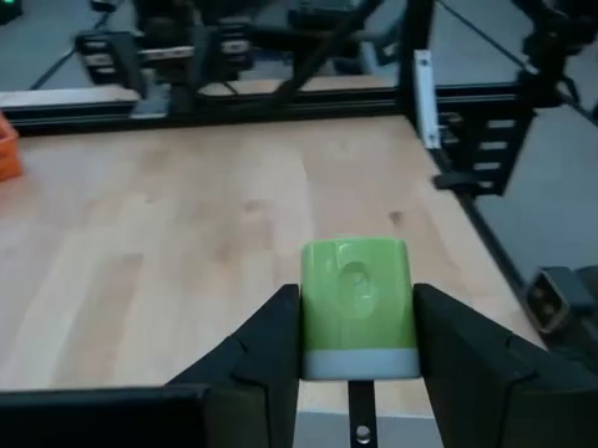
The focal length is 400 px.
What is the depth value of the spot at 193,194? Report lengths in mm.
527 mm

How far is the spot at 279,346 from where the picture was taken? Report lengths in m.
0.072 m

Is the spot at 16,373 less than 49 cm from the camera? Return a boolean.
True

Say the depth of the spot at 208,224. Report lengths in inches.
18.9 in

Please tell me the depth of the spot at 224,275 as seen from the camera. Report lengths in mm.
419 mm

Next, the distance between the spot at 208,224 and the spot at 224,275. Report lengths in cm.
8.6 cm

